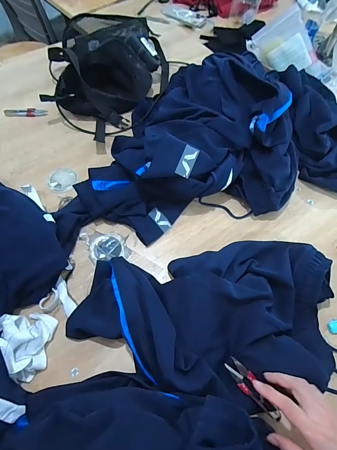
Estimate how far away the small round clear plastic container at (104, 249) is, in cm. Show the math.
Edge pixels: (89, 247), (124, 247)
Actual size ≈ 6.7 cm
Size in the image = 124 − 89 = 35 px
Focal length ≈ 270 px
Distance = focal length × actual size / size in the image = 270 × 6.7 / 35 = 51.7 cm
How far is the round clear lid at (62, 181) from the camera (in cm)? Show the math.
Edge pixels: (47, 181), (77, 181)
Actual size ≈ 6.5 cm
Size in the image = 77 − 47 = 30 px
Distance = focal length × actual size / size in the image = 270 × 6.5 / 30 = 58.5 cm
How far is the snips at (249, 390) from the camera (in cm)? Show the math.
Edge pixels: (227, 363), (279, 421)
Actual size ≈ 11.4 cm
Size in the image = √((279 − 227)² + (421 − 363)²) = 78 px
Distance = focal length × actual size / size in the image = 270 × 11.4 / 78 = 39.5 cm
